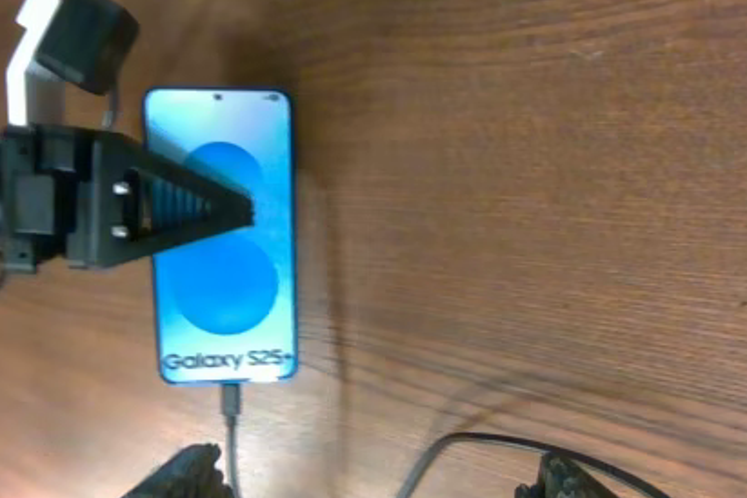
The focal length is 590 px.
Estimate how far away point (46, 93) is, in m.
0.280
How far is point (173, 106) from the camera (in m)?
0.296
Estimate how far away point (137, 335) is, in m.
0.466
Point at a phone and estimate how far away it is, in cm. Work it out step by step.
Position in the image: (217, 128)
Edges: (217, 90), (225, 380)
Apparent span = √((225 - 217)² + (380 - 90)²) = 290 px
Real span ≈ 15.3 cm
Depth = focal length × real span / apparent span = 590 × 15.3 / 290 = 31.1 cm
